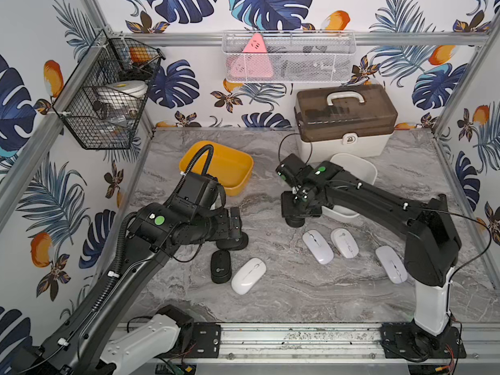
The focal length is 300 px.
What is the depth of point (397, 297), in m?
0.833
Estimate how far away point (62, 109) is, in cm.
72.6
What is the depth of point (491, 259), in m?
0.948
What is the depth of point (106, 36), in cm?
92.4
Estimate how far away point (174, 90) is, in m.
1.125
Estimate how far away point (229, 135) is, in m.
1.218
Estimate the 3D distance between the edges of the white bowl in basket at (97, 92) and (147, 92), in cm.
12.3
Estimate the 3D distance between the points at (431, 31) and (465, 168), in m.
0.500
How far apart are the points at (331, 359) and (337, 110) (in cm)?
69.9
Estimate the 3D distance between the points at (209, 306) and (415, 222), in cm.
59.9
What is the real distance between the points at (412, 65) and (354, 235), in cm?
61.2
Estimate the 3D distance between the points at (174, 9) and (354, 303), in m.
0.984
